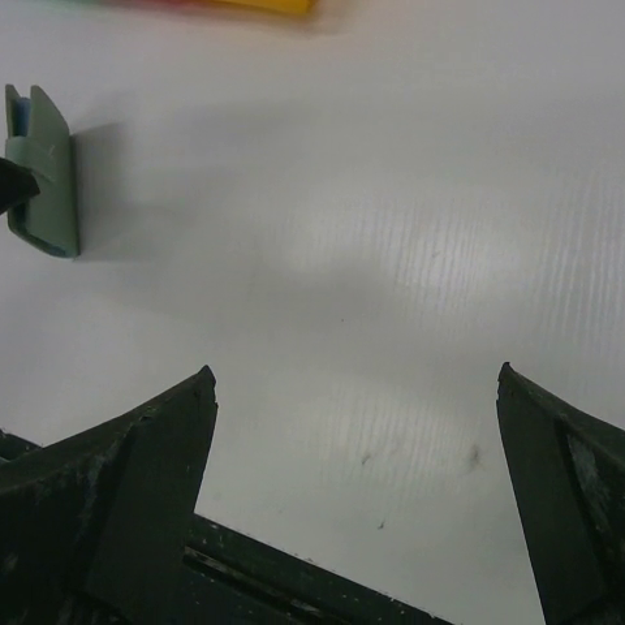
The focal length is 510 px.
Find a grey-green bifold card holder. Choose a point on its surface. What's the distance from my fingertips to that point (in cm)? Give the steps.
Where the fingertips would meet: at (354, 383), depth: about 14.9 cm
Grey-green bifold card holder: at (38, 143), depth: about 35.2 cm
Forward = object depth - fingertip depth = 35.2 - 14.9 = 20.3 cm
Right of the fingertips: about -22.9 cm
Down from the fingertips: about -13.9 cm
Total distance = sqrt(forward^2 + right^2 + down^2) = sqrt(20.3^2 + (-22.9)^2 + (-13.9)^2) = 33.6 cm
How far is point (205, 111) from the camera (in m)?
0.350
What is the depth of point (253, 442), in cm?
31.8
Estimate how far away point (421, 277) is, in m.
0.275
